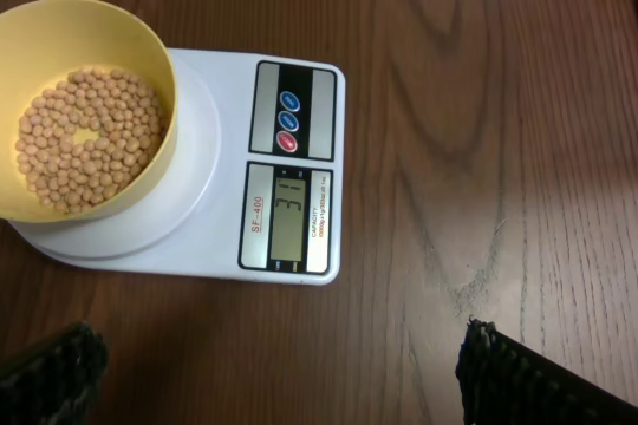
Query: In the wrist cam, what up/down offset separates the end effector's pointing axis from the yellow bowl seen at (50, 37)?
Result: up by 0.067 metres
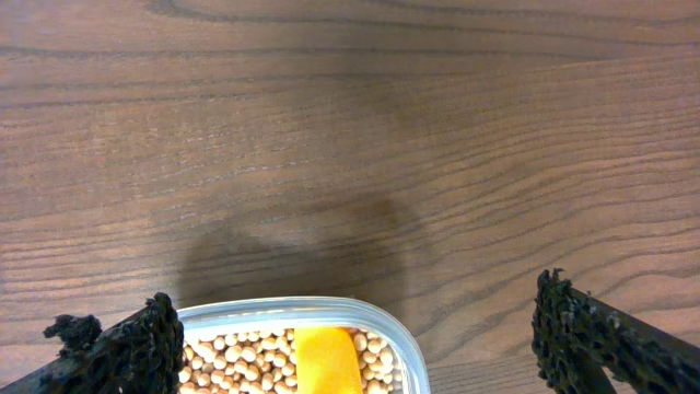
Query: In the wrist cam, what up/down offset separates the end effector's pointing axis from the yellow scoop?
Result: down by 0.070 metres
